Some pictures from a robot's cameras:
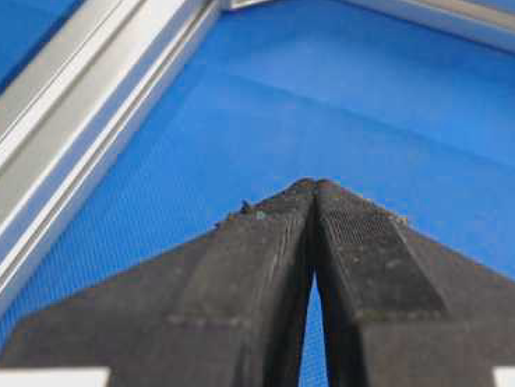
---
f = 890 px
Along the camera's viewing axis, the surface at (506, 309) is 81 mm out.
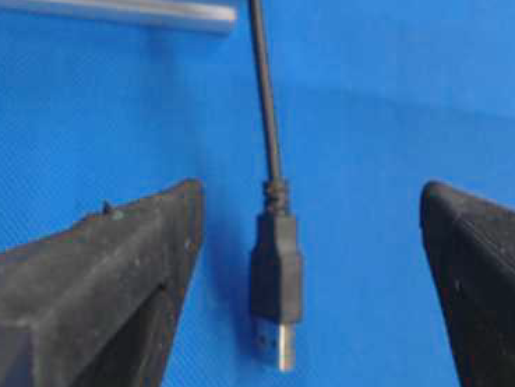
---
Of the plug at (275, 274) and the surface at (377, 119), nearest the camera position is the plug at (275, 274).
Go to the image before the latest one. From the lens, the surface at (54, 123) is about 270 mm away.
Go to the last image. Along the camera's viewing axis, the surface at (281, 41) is 258 mm out.
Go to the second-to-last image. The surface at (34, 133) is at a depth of 269 mm.
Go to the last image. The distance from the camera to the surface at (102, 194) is 237 mm.
